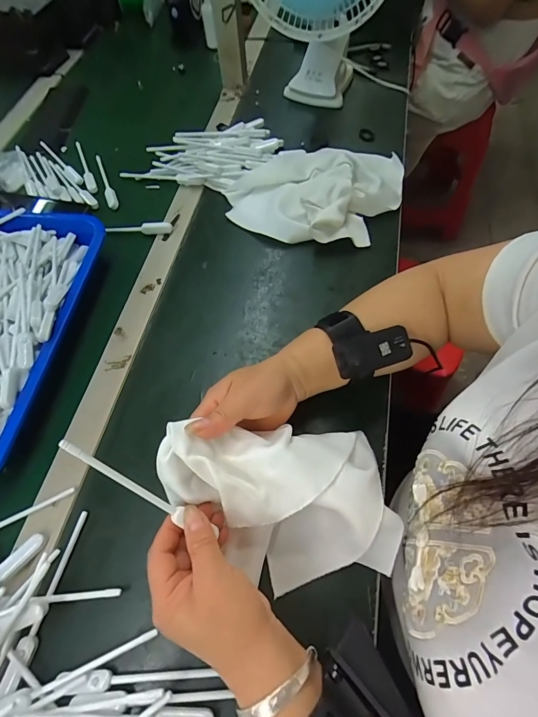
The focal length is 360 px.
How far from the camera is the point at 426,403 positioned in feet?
2.525

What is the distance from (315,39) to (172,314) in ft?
1.634

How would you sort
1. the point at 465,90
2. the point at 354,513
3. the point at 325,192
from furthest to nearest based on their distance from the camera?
the point at 465,90 → the point at 325,192 → the point at 354,513

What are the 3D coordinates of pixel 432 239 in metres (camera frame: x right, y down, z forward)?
(0.682, -0.496, 1.510)

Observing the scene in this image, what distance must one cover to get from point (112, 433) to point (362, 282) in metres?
0.345

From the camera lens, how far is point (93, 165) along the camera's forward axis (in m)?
0.615

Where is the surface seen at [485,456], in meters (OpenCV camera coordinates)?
(0.157, 0.071, 0.262)

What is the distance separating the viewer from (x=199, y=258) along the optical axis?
50.0 cm

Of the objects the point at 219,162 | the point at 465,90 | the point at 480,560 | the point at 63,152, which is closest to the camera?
the point at 480,560

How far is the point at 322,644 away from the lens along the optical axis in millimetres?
295

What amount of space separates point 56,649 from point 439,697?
0.300 metres

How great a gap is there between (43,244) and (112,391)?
25.6cm

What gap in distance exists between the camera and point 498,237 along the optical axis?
1593 mm

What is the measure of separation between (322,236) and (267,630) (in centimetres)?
41.9

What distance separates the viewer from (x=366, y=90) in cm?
63.8

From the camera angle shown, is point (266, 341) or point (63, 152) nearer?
point (266, 341)

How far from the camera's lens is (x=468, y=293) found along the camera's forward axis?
1.169 ft

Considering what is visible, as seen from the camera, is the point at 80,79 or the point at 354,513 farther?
the point at 80,79

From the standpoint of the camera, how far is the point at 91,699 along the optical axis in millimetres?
279

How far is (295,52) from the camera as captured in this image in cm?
65.8

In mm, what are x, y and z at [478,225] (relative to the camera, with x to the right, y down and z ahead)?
(903, -575, 1557)

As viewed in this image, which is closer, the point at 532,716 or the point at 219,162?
the point at 532,716

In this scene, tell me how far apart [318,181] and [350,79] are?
27.8cm
